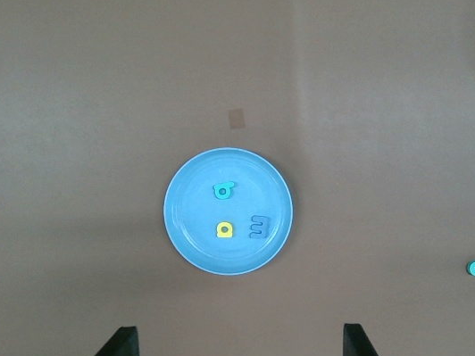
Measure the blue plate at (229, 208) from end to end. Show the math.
Physical size ≈ 19.6 cm
Endpoints: (164, 211), (292, 211)
Apparent size = 292 − 164 = 128 px
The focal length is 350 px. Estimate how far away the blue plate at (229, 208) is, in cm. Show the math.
Depth = focal length × physical size / apparent size = 350 × 19.6 / 128 = 53.6 cm
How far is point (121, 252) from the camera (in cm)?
55.8
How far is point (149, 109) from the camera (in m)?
0.53
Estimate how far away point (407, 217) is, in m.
0.56
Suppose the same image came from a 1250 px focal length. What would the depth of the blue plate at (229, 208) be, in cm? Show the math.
Depth = focal length × physical size / apparent size = 1250 × 19.6 / 128 = 191.4 cm
